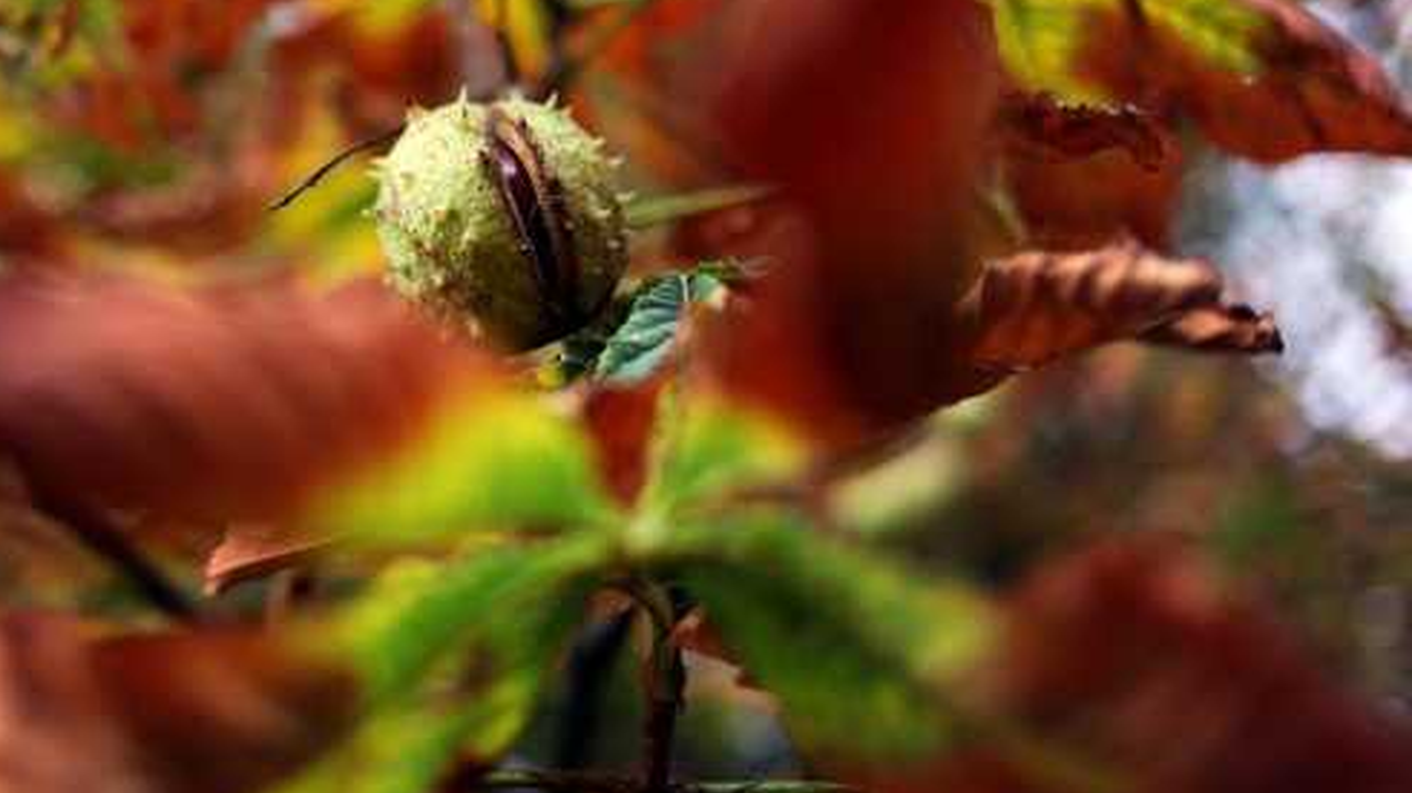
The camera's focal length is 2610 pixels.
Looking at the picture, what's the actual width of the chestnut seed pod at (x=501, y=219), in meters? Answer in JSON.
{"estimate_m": 0.050}
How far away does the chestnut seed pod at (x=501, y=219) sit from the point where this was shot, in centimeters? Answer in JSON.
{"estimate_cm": 52.9}
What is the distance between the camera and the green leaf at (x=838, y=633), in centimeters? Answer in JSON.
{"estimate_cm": 38.4}
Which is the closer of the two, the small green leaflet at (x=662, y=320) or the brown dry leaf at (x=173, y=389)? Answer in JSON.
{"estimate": "brown dry leaf"}
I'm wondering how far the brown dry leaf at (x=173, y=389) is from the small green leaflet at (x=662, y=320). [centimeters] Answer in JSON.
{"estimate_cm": 14.6}
